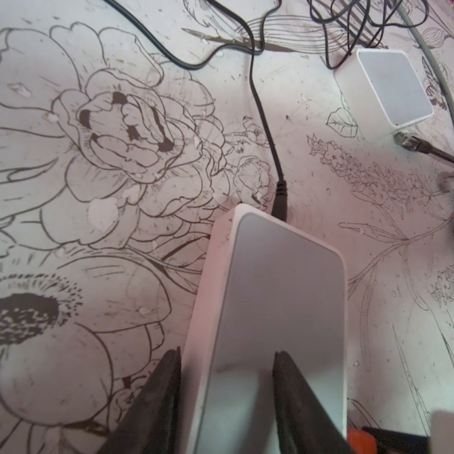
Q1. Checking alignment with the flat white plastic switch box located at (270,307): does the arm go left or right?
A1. Pretty sure it's right.

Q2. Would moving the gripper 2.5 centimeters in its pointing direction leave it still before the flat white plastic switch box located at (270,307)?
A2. no

